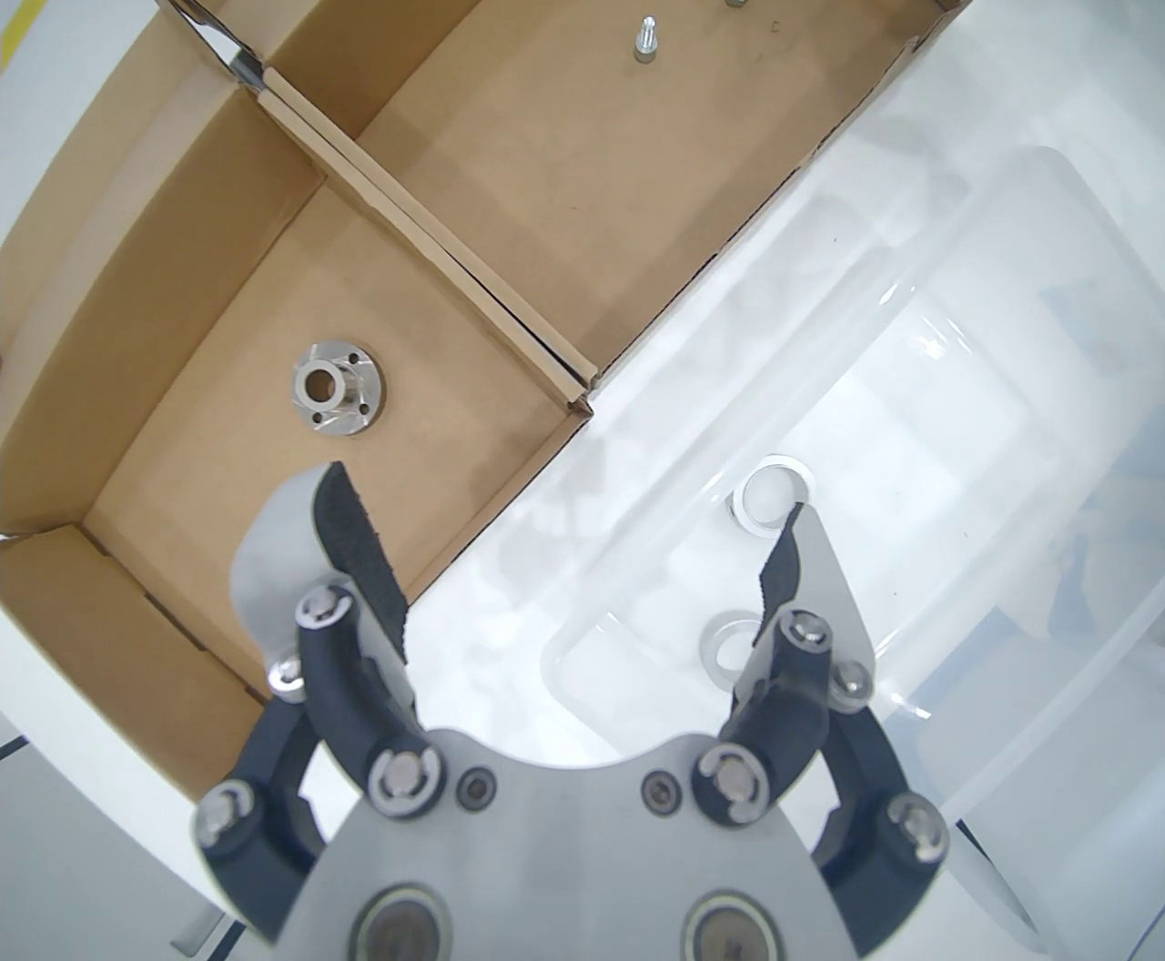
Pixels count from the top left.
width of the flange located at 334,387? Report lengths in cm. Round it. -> ~5 centimetres
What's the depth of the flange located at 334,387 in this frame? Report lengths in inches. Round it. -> ~10 inches
